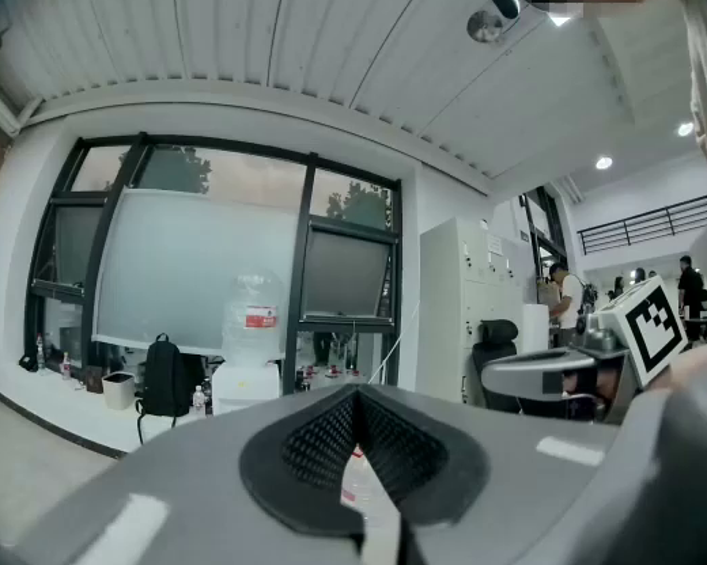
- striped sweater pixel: not in the image
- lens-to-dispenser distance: 2.6 ft
